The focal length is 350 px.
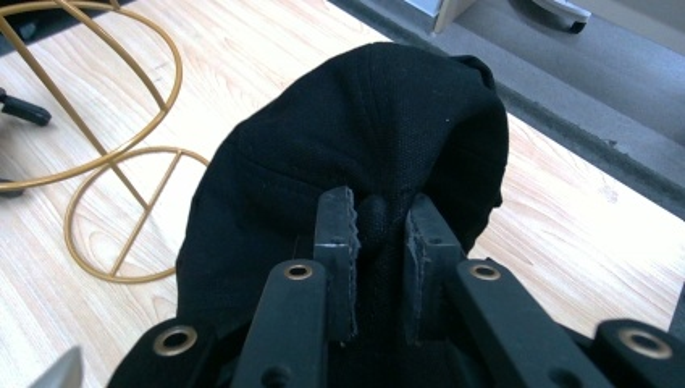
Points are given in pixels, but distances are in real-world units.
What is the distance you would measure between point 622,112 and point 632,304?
1.363 meters

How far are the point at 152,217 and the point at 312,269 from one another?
34.9 centimetres

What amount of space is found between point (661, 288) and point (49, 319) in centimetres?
60.3

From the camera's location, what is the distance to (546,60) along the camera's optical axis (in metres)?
1.491

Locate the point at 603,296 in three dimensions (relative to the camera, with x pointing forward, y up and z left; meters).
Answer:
(0.361, -0.107, -0.271)

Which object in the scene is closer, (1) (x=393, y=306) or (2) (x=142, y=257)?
(1) (x=393, y=306)

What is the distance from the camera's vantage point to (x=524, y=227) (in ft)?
1.295

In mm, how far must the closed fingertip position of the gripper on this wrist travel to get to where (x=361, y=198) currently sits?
6

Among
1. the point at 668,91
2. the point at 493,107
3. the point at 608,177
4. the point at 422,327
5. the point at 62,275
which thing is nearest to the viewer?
the point at 422,327

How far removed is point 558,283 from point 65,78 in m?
0.636

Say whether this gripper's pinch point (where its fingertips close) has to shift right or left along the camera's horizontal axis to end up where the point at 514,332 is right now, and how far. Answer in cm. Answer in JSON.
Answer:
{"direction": "right", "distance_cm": 1.8}

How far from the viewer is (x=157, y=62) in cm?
47.6

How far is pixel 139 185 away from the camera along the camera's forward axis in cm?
38.2

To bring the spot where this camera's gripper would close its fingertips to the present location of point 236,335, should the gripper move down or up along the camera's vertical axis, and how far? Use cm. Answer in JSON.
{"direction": "down", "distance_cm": 1.9}

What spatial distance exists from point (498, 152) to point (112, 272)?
348 mm

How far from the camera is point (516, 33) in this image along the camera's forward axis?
156.7 cm

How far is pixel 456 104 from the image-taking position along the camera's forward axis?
0.386ft

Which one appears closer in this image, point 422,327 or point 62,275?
point 422,327

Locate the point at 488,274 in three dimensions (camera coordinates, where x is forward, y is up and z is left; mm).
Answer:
(72, -16, -30)

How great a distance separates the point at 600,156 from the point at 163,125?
1413 millimetres

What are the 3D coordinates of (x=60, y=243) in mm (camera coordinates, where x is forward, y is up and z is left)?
(343, -49, 277)

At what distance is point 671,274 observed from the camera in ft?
1.250

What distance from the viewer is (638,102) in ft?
4.612

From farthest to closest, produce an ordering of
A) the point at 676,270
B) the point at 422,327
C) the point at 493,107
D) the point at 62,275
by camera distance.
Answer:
the point at 676,270, the point at 62,275, the point at 493,107, the point at 422,327

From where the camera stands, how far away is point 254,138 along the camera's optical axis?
0.156 m

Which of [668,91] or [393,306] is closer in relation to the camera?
[393,306]

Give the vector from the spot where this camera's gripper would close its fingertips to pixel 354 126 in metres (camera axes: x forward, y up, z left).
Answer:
(0.018, 0.031, 0.004)
